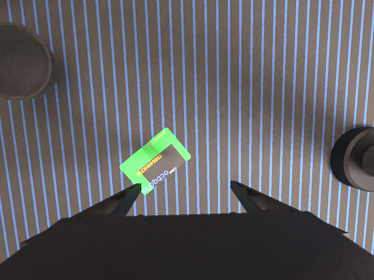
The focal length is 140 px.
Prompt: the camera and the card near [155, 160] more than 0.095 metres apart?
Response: Yes.

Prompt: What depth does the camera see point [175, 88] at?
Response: About 0.186 metres.

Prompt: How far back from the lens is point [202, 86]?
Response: About 0.187 metres.

